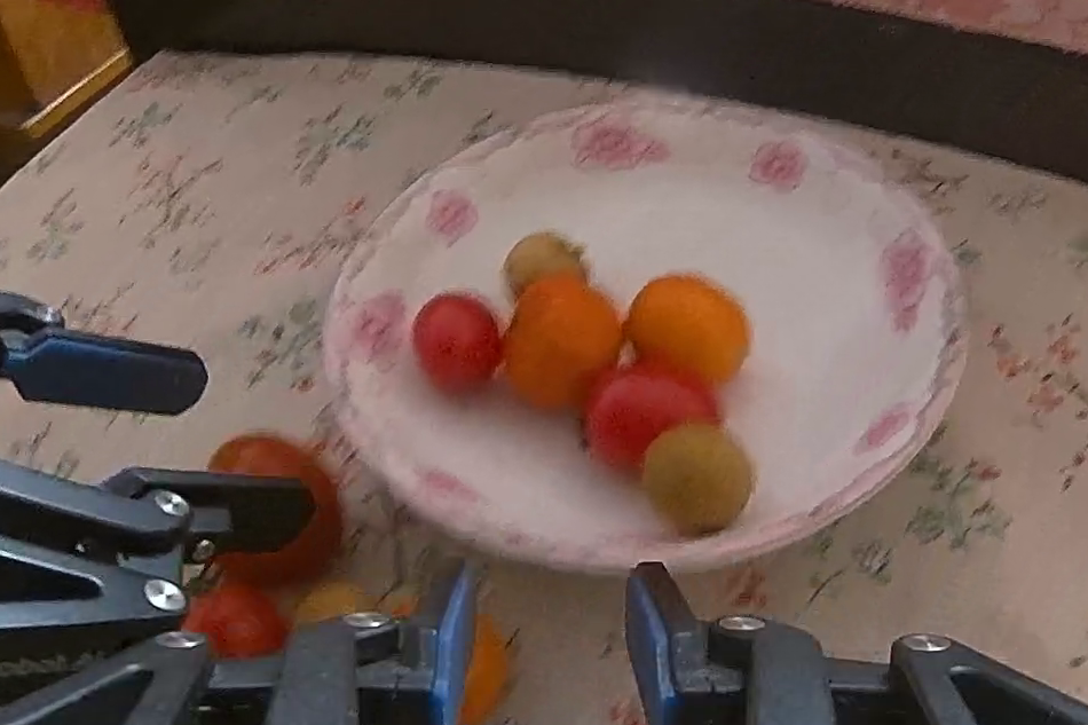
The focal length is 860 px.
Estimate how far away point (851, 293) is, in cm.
25.1
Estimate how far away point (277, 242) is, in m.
0.331
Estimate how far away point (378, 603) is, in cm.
22.4
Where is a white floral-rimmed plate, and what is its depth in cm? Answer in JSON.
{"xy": [770, 205], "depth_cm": 28.0}
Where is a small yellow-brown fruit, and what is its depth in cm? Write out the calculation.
Location: (694, 474)
Opposite edges: (658, 438), (737, 516)
Apparent size = √((737 − 658)² + (516 − 438)²) = 111 px
True size ≈ 2.6 cm
Distance = focal length × true size / apparent size = 860 × 2.6 / 111 = 20.1 cm
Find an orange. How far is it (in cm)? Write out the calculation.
Location: (687, 324)
Opposite edges: (632, 304), (750, 346)
Apparent size = √((750 − 632)² + (346 − 304)²) = 125 px
True size ≈ 3.4 cm
Distance = focal length × true size / apparent size = 860 × 3.4 / 125 = 23.4 cm
